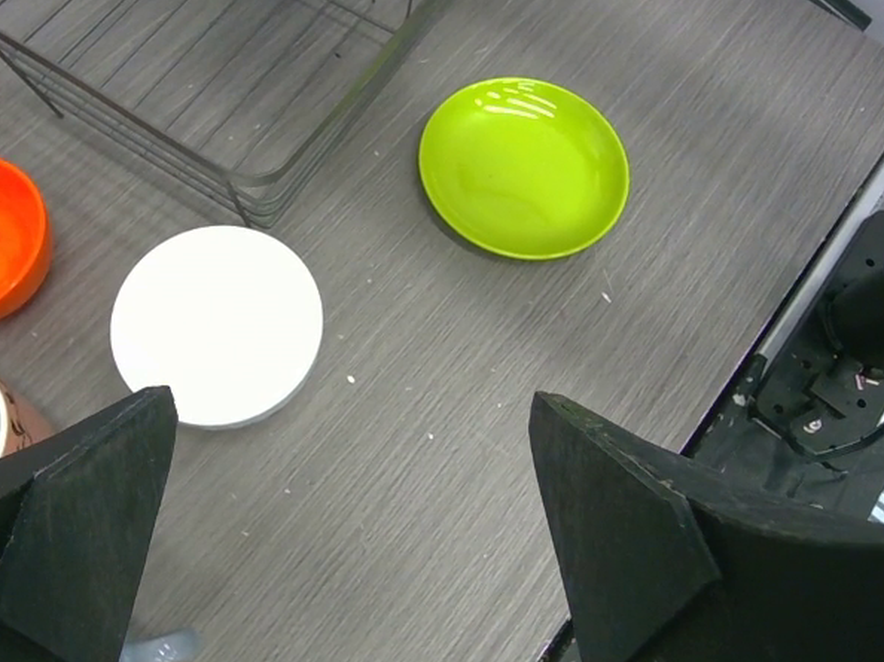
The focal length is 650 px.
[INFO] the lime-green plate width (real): 151 millimeters
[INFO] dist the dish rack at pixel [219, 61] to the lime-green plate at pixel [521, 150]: 243 millimeters
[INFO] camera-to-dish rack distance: 499 millimeters
